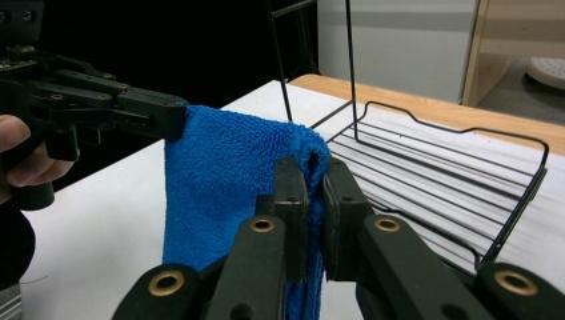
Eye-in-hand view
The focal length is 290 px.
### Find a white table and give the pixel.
(100, 227)

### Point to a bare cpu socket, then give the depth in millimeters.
not in this picture

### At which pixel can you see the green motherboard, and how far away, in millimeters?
green motherboard not found

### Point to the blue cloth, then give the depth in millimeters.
(220, 180), 162 mm

